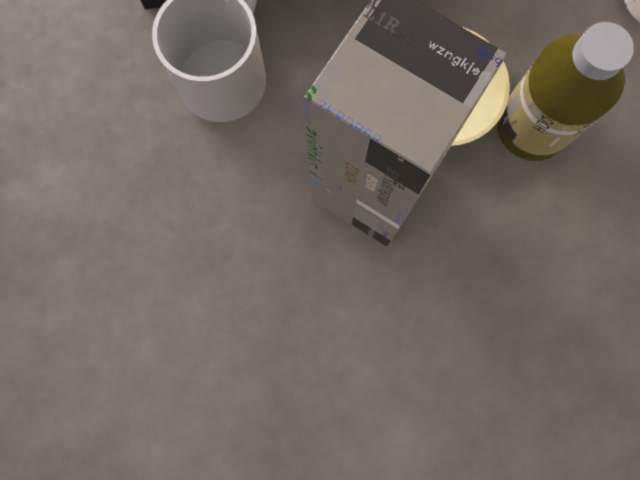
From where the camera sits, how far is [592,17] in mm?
506

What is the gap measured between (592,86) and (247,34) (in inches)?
9.59

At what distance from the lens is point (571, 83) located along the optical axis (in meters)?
0.382

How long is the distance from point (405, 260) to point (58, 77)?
30.9cm

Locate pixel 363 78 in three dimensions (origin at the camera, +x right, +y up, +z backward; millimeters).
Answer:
(20, 74, -287)

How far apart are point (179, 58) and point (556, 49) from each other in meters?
0.271

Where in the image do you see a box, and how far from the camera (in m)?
(391, 111), 0.285 m

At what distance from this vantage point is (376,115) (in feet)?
0.933

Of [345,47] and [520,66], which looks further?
[520,66]

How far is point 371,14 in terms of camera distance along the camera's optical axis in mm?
293

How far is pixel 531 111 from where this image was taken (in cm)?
42.1

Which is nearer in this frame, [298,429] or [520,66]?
[298,429]

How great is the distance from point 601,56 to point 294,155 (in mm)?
224

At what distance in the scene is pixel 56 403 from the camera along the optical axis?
45.6 cm

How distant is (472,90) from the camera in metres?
0.286

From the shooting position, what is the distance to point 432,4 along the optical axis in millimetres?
509

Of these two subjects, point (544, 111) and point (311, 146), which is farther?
point (544, 111)

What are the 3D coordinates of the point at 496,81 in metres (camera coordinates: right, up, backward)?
(0.133, 0.119, -0.475)
